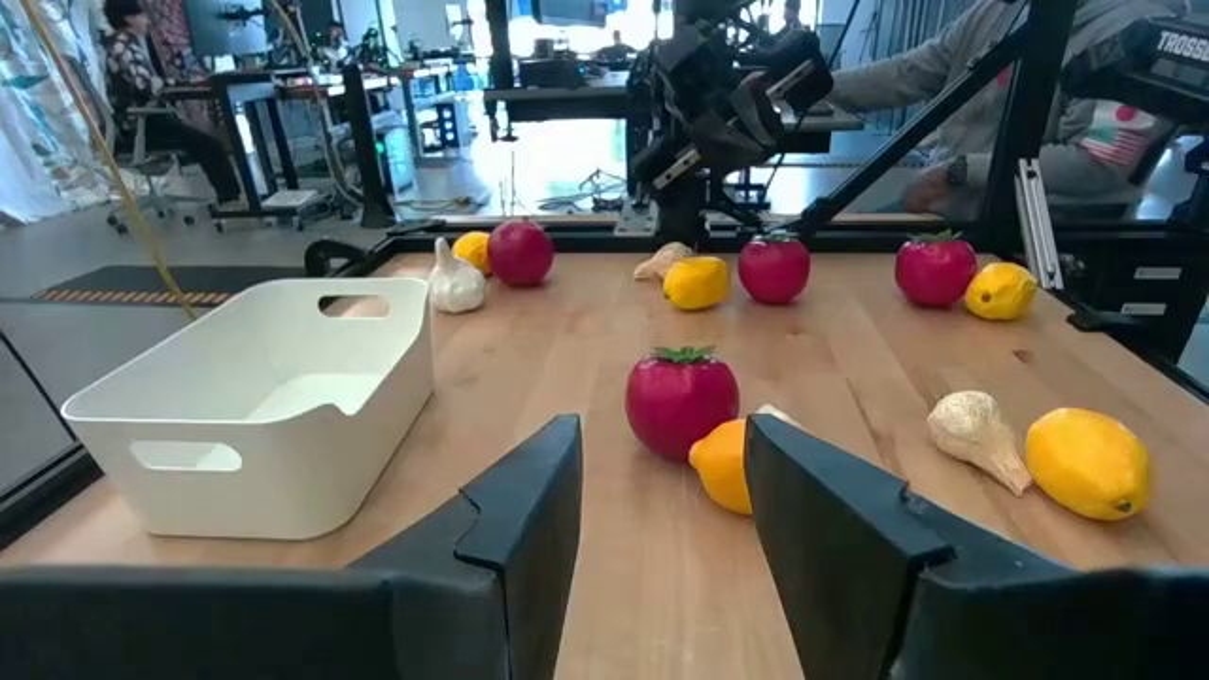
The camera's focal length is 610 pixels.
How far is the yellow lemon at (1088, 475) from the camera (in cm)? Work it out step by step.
True size ≈ 5.6 cm
Edge pixels: (1088, 410), (1088, 516)
Apparent size = 516 - 410 = 106 px
Depth = focal length · true size / apparent size = 610 · 5.6 / 106 = 32.2 cm
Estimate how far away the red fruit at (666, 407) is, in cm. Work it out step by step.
True size ≈ 6.4 cm
Edge pixels: (637, 434), (717, 361)
Apparent size = √((717 - 637)² + (434 - 361)²) = 108 px
Depth = focal length · true size / apparent size = 610 · 6.4 / 108 = 36.1 cm
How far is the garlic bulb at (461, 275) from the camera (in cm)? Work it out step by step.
True size ≈ 5.1 cm
Edge pixels: (429, 275), (482, 275)
Apparent size = 482 - 429 = 53 px
Depth = focal length · true size / apparent size = 610 · 5.1 / 53 = 58.7 cm
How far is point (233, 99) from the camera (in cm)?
389.7
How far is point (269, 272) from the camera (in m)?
3.374
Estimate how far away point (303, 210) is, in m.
4.300
